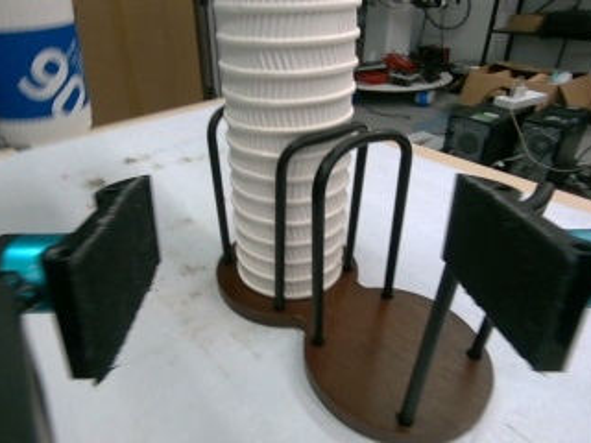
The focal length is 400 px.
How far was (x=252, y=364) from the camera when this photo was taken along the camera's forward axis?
9.57 inches

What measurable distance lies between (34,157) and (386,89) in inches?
110.48

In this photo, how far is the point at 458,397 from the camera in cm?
21.5

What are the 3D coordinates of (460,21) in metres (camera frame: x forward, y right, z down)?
(3.463, 1.387, -1.692)

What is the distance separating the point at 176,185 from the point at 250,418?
0.972 feet

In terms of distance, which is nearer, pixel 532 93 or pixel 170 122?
pixel 170 122

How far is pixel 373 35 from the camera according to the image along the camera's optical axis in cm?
336.8

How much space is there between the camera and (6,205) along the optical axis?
1.327ft

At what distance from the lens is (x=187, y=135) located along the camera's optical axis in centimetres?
57.9

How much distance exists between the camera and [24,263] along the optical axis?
0.075 metres

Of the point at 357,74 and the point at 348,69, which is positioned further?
the point at 357,74

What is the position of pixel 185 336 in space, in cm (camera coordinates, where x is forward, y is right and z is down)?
(26.0, -7.3, 7.6)

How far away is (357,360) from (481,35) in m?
3.875

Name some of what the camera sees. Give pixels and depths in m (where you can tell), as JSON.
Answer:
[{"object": "held cup", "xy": [26, 74], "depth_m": 0.223}, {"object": "brown two-bay wire holder", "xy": [396, 368]}]

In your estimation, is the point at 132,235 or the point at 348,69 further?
the point at 348,69

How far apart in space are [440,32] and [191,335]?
4030 millimetres

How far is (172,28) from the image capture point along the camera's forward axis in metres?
1.934

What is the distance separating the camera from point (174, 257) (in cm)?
33.2
